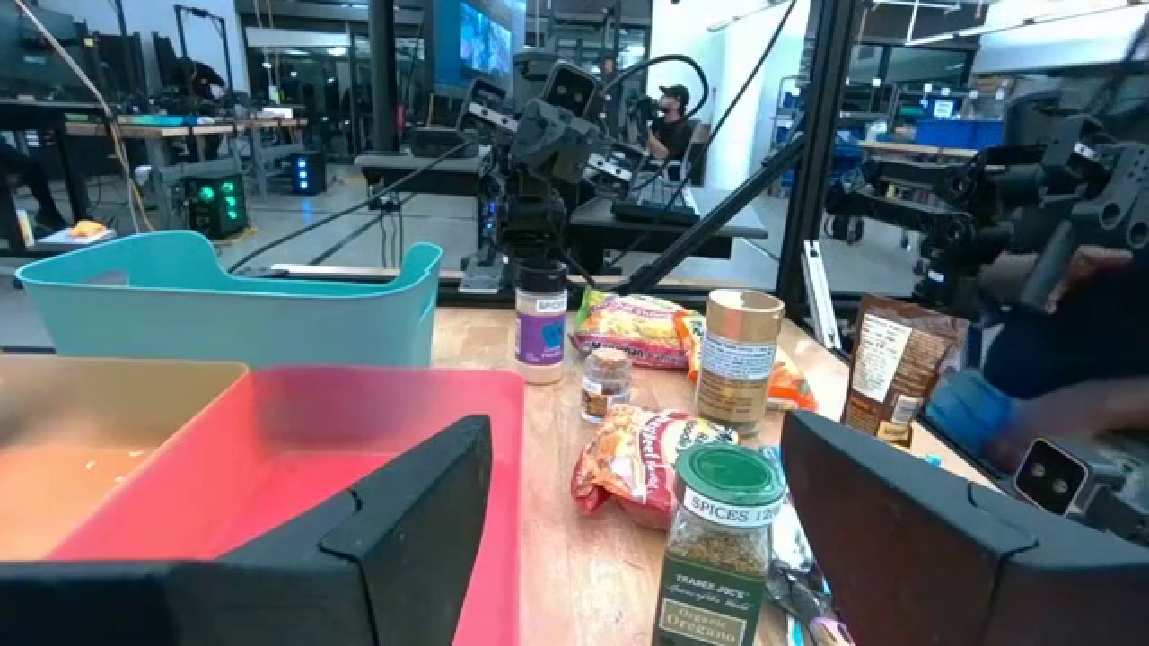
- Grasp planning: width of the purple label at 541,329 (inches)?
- 1.6 inches
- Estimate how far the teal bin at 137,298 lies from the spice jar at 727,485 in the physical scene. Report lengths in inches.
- 15.0 inches
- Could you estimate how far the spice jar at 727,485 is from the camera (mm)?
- 219 millimetres
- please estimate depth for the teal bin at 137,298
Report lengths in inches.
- 14.6 inches
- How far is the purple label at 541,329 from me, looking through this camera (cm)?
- 53.1 centimetres
